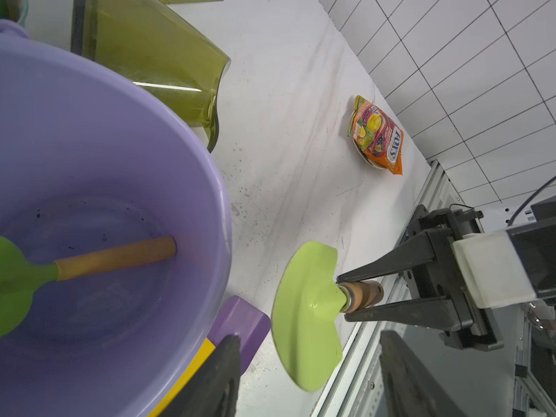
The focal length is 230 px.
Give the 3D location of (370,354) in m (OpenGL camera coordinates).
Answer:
(0.161, -0.236, -0.388)

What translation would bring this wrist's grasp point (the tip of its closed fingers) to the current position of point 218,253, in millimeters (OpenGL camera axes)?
(-48, 23, -63)

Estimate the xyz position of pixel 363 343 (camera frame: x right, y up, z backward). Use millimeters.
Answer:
(150, -220, -393)

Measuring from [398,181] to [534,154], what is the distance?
1.075 feet

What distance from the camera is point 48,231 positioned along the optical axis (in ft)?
0.85

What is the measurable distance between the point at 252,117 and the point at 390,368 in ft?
1.31

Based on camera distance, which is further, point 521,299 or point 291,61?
point 291,61

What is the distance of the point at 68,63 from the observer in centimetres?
14.9

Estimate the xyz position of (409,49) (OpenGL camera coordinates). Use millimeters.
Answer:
(328, 371, -552)

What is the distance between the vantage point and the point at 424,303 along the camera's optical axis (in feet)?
0.56

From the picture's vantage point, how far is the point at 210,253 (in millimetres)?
169

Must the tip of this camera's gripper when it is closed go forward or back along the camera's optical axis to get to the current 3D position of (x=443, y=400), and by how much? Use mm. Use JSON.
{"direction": "back", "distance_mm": 37}

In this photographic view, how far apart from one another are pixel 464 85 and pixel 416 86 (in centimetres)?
10.8

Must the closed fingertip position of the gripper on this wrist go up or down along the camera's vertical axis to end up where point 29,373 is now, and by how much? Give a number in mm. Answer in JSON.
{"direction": "down", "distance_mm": 67}

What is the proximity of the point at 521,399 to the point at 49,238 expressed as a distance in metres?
1.01

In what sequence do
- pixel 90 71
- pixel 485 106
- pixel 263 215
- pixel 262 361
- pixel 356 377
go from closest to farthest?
pixel 356 377 < pixel 90 71 < pixel 262 361 < pixel 263 215 < pixel 485 106

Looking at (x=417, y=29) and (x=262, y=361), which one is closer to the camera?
(x=262, y=361)

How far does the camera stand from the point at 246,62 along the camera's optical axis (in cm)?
44.0

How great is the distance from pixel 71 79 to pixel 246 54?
35.4 cm

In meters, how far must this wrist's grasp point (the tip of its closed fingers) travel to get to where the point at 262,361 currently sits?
0.27

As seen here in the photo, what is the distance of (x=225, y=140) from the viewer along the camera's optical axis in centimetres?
38.0

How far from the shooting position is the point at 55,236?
0.858 feet

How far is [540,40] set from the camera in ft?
1.33

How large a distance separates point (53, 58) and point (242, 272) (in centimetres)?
26.6

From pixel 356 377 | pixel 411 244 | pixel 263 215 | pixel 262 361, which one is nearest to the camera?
pixel 356 377

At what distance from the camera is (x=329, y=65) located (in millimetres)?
554

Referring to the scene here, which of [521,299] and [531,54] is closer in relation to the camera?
[521,299]
